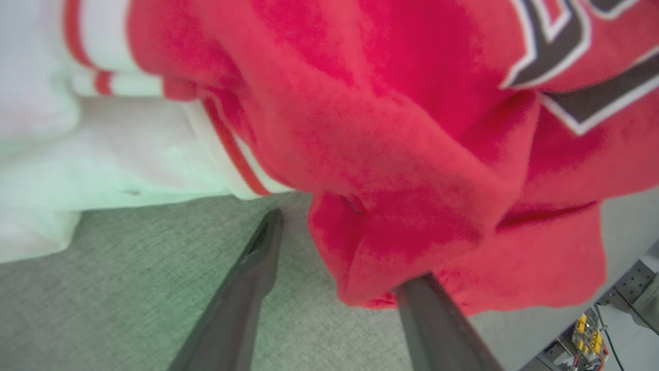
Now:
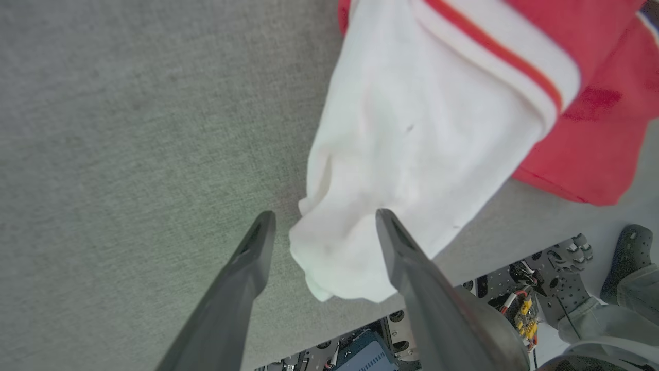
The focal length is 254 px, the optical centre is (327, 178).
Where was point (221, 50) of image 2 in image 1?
[62, 357]
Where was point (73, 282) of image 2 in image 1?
out of view
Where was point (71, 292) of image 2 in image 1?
out of view
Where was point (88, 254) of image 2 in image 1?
out of view
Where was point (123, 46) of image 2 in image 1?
out of view
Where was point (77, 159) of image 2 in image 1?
out of view
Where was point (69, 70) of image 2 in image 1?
out of view
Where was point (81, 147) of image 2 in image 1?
out of view
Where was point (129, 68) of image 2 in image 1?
out of view
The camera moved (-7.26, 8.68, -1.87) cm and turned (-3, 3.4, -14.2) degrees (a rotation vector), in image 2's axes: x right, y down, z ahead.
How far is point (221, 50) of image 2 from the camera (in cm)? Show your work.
Same point in image 1: (62, 357)
Lens distortion: too large to triangulate
Depth by eye ~ 10.1 cm
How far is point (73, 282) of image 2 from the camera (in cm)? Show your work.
Same point in image 1: out of view, so can't triangulate
Depth by eye ~ 11.7 cm
